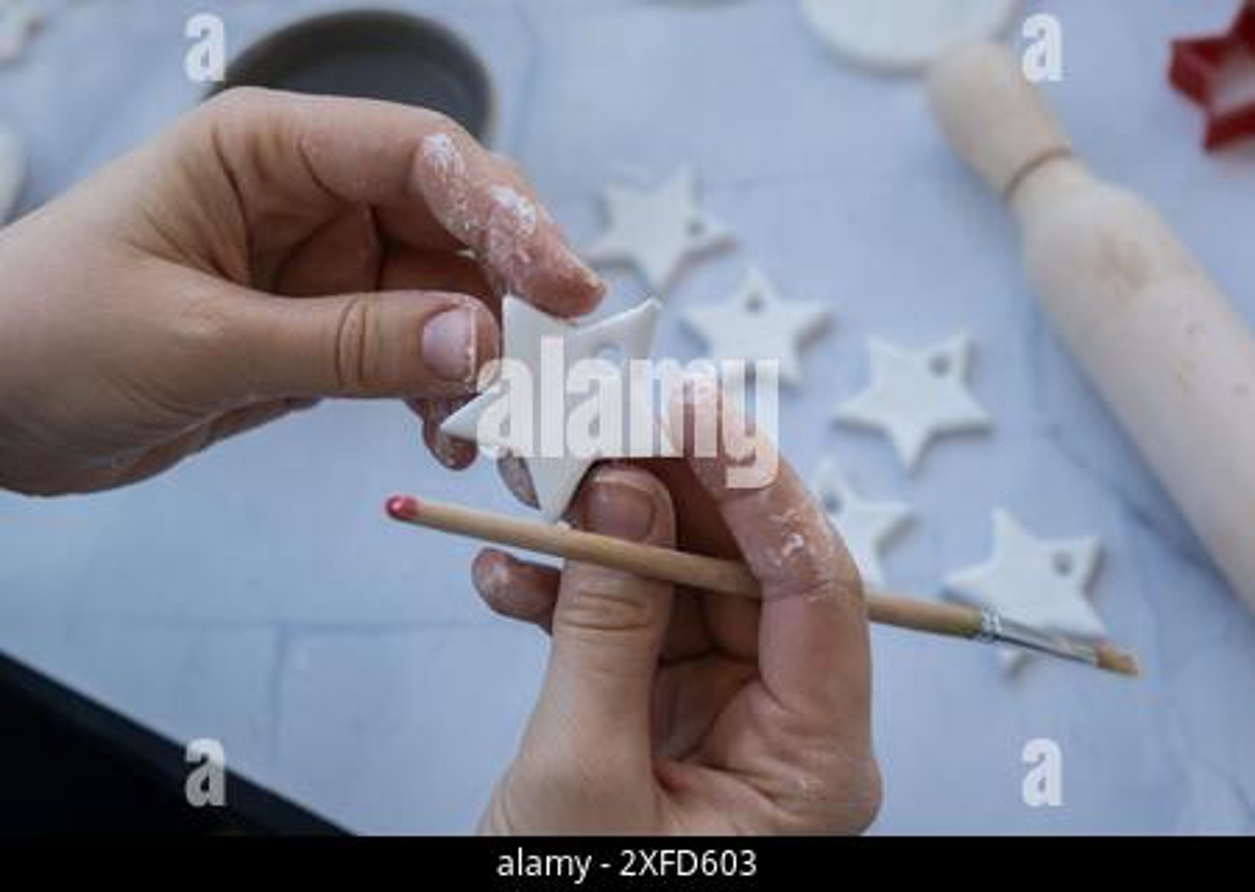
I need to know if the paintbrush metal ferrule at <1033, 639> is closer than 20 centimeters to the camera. no
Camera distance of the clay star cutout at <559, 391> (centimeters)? 41.7
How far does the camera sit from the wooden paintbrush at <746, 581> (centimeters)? 41.4
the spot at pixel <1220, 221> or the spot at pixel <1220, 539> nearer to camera spot at pixel <1220, 539>
